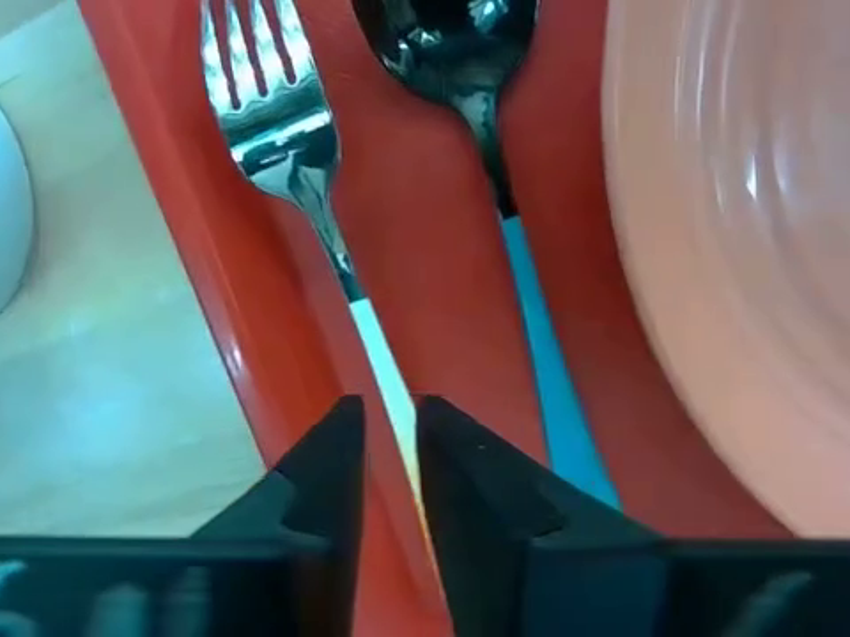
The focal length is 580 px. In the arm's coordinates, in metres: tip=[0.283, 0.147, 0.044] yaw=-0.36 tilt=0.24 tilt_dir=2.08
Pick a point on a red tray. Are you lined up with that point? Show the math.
Red tray: at (417, 218)
Spot straight below the gripper: (417, 353)
Offset right in the picture ~ -0.001 m
Offset up in the picture ~ 0.038 m
Picture right, in the arm's axes = (cos(yaw), sin(yaw)) = (cos(-0.36), sin(-0.36)) = (0.936, -0.352)
Picture up, in the arm's axes = (-sin(yaw), cos(yaw)) = (0.352, 0.936)
Move = offset right * picture right + offset up * picture up = -0.001 * (0.936, -0.352) + 0.038 * (0.352, 0.936) = (0.012, 0.036) m
Target = tip + move = (0.283, 0.147) + (0.012, 0.036) = (0.295, 0.183) m
Distance to move = sqrt(0.012**2 + 0.036**2) = 0.038 m
Lined up (within 0.02 m)? 0.038 >= 0.02, so no
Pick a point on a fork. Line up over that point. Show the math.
Fork: at (275, 122)
Spot straight below the gripper: (417, 353)
Offset right in the picture ~ -0.034 m
Offset up in the picture ~ 0.061 m
Picture right, in the arm's axes = (cos(yaw), sin(yaw)) = (cos(-0.36), sin(-0.36)) = (0.936, -0.352)
Picture up, in the arm's axes = (-sin(yaw), cos(yaw)) = (0.352, 0.936)
Move = offset right * picture right + offset up * picture up = -0.034 * (0.936, -0.352) + 0.061 * (0.352, 0.936) = (-0.010, 0.069) m
Target = tip + move = (0.283, 0.147) + (-0.010, 0.069) = (0.273, 0.216) m
Distance to move = sqrt((-0.010)**2 + 0.069**2) = 0.070 m
Lined up to begin with (within 0.02 m)? 0.070 >= 0.02, so no
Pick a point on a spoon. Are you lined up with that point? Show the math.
Spoon: at (448, 43)
Spot straight below the gripper: (417, 353)
Offset right in the picture ~ 0.006 m
Offset up in the picture ~ 0.079 m
Picture right, in the arm's axes = (cos(yaw), sin(yaw)) = (cos(-0.36), sin(-0.36)) = (0.936, -0.352)
Picture up, in the arm's axes = (-sin(yaw), cos(yaw)) = (0.352, 0.936)
Move = offset right * picture right + offset up * picture up = 0.006 * (0.936, -0.352) + 0.079 * (0.352, 0.936) = (0.033, 0.072) m
Target = tip + move = (0.283, 0.147) + (0.033, 0.072) = (0.316, 0.219) m
Distance to move = sqrt(0.033**2 + 0.072**2) = 0.079 m
Lined up (within 0.02 m)? 0.079 >= 0.02, so no
